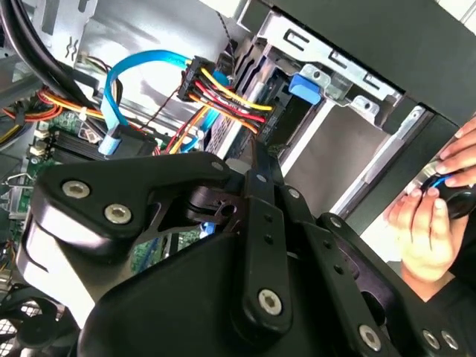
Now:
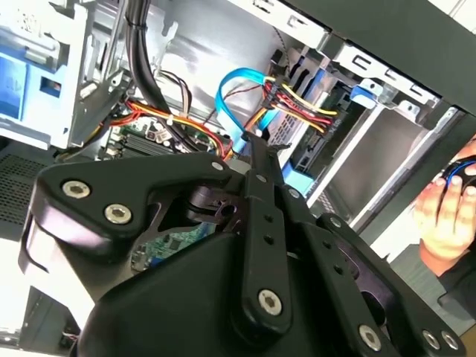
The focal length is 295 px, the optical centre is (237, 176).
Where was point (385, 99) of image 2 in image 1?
[338, 94]
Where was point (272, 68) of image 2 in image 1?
[221, 58]
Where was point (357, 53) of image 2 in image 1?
[289, 27]
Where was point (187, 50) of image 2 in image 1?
[125, 35]
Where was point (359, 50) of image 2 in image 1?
[292, 22]
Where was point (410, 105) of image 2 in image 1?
[368, 103]
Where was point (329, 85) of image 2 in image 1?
[266, 74]
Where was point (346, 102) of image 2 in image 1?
[285, 95]
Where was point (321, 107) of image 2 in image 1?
[255, 102]
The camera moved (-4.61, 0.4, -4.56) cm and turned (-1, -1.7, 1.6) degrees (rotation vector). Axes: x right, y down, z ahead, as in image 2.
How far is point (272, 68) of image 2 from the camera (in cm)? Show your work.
Same point in image 1: (221, 58)
Lens distortion: small
Without the rotation = (221, 58) rotated by (1, 1.7, -1.6) degrees = (226, 53)
Disparity in x = 226 − 272 = -46 px
Pixels from centre = 226 − 237 = -11 px
Depth = (focal length × move right − pixels from centre × move ahead) / disparity = (295 × (-4.61) − (-11) × (-4.56)) / (-46) = (-1359.95 − 50.16) / (-46) = -1410.11 / (-46) = 30.7 cm
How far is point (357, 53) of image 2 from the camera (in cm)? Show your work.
Same point in image 1: (289, 27)
Lens distortion: small
Without the rotation = (289, 27) rotated by (1, 1.7, -1.6) degrees = (294, 18)
Disparity in x = 294 − 357 = -63 px
Pixels from centre = 294 − 237 = 57 px
Depth = (focal length × move right − pixels from centre × move ahead) / disparity = (295 × (-4.61) − 57 × (-4.56)) / (-63) = (-1359.95 − (-259.92)) / (-63) = -1100.03 / (-63) = 17.5 cm
